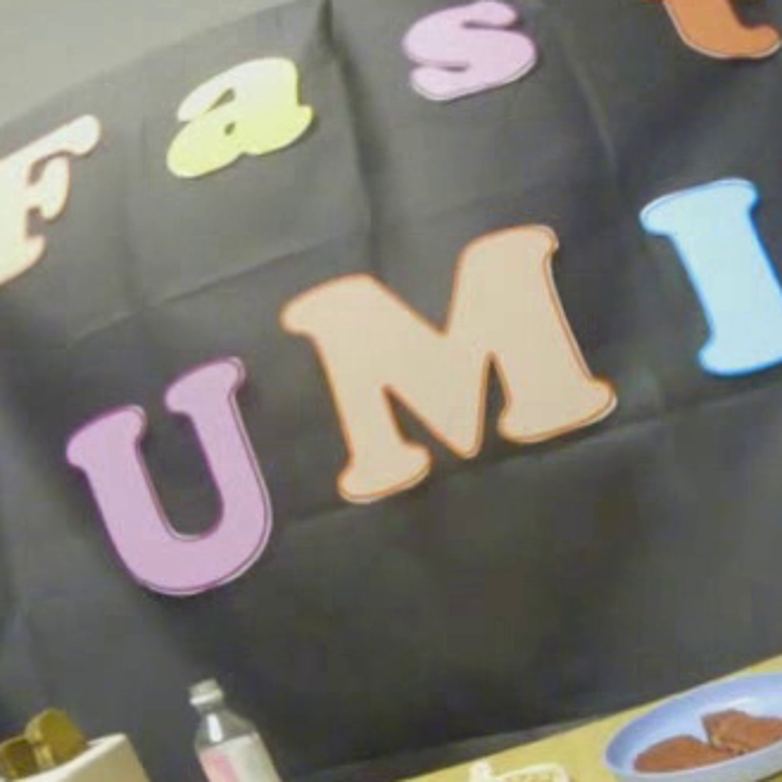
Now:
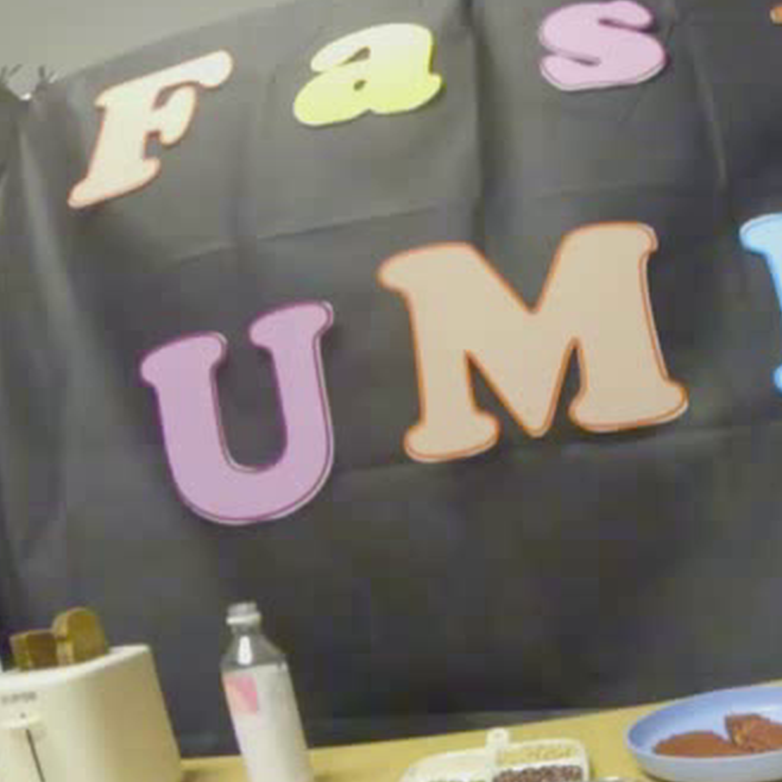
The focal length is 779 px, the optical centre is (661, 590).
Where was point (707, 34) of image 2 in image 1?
[574, 22]
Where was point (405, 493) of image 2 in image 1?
[349, 535]
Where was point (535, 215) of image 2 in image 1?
[429, 233]
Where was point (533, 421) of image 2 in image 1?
[463, 444]
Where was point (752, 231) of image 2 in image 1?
[652, 214]
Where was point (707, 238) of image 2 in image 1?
[607, 229]
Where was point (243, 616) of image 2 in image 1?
[206, 695]
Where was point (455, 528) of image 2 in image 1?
[406, 562]
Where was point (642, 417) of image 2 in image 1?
[572, 420]
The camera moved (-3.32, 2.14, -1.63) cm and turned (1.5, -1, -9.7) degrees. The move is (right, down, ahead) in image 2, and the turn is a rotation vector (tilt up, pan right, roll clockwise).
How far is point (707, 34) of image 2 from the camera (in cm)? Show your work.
Same point in image 1: (574, 22)
Lens distortion: too large to triangulate
Depth by eye ~ 93.3 cm
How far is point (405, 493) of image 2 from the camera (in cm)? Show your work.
Same point in image 1: (349, 535)
Lens distortion: too large to triangulate
Depth by eye ~ 96.4 cm
